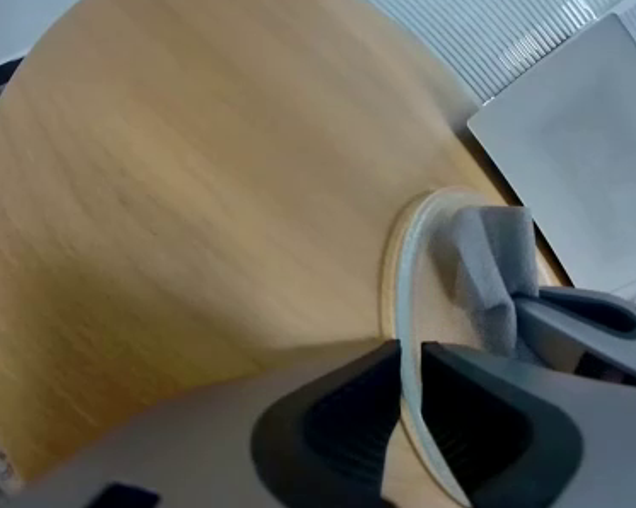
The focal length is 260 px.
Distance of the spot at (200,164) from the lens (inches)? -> 4.1 in.
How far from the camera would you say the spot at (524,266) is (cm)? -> It's roughly 13.3 cm from the lens.
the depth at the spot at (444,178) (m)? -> 0.213 m.
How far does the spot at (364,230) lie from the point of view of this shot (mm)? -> Roughly 135 mm from the viewpoint.
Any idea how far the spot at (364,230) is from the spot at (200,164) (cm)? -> About 8.3 cm apart.
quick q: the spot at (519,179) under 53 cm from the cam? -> yes
